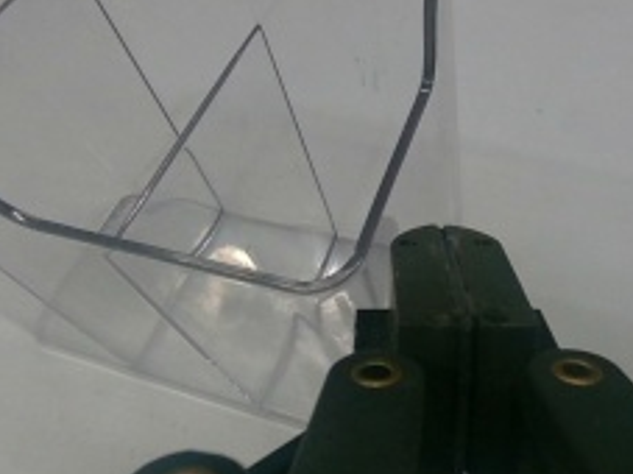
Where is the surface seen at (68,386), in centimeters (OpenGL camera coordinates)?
(-7.2, -4.4, -18.8)

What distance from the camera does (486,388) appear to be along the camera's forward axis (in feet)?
0.242

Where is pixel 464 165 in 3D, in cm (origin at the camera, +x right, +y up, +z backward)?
(5.0, 2.4, -19.9)

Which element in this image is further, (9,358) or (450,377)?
(9,358)

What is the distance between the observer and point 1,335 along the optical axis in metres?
0.204

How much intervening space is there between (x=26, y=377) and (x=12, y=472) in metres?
0.028

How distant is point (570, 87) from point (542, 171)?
0.131ft

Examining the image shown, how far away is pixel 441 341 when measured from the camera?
75 mm

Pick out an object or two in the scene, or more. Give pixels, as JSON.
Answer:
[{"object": "box", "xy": [327, 146]}]

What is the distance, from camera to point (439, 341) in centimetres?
7.5

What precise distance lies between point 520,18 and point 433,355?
20.0 centimetres

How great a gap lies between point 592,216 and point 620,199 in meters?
0.011

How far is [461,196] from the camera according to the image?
0.193 metres

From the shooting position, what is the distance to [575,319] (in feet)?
0.526

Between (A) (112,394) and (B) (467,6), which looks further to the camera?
(B) (467,6)

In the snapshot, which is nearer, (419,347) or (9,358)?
(419,347)

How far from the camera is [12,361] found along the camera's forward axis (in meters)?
0.198

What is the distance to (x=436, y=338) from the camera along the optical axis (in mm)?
75
